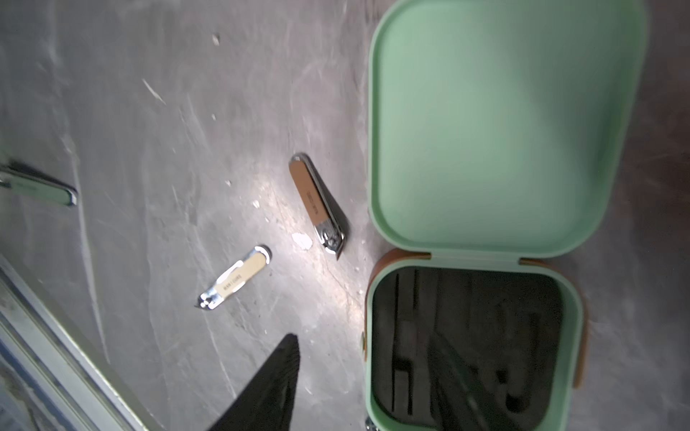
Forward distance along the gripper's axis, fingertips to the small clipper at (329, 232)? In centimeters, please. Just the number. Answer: 5.8
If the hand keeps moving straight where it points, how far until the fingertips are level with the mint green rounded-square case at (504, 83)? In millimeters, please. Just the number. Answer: 74
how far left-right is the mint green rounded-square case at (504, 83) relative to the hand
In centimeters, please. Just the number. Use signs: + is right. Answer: 7.6
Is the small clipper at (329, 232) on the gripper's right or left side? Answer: left
